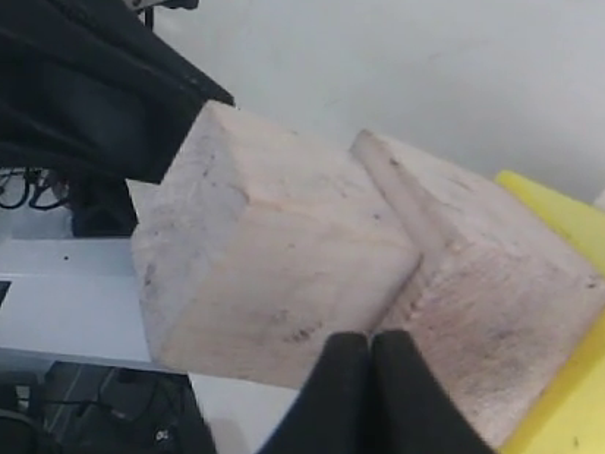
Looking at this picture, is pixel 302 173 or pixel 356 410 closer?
pixel 356 410

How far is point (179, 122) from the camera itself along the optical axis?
204 mm

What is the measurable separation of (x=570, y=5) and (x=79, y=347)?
1.222 meters

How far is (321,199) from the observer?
13.5cm

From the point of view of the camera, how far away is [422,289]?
0.459 ft

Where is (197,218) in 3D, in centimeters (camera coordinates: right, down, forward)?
(-2.0, -0.2, 13.7)

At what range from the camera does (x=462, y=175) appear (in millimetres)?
176

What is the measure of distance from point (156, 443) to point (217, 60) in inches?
16.64

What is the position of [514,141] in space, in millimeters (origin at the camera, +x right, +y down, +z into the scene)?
(117, -47, 389)

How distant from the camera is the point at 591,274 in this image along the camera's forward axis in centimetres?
15.6

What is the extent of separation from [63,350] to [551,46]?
4.018 feet

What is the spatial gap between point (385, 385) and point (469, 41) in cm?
38.4

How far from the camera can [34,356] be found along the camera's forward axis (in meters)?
1.450

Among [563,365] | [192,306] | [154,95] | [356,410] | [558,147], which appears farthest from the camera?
[558,147]

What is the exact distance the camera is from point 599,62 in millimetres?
352

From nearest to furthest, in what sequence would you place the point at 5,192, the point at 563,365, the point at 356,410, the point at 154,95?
the point at 356,410, the point at 563,365, the point at 154,95, the point at 5,192

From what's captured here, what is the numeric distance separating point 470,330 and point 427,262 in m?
0.019

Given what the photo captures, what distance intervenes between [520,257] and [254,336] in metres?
0.055

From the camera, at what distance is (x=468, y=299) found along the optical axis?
0.470ft

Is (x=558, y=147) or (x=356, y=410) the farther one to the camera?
(x=558, y=147)

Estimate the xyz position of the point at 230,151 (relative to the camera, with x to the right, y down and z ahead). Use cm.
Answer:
(-1.3, -1.4, 13.4)

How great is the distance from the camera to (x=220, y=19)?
83.9cm

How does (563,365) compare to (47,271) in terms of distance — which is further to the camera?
(47,271)
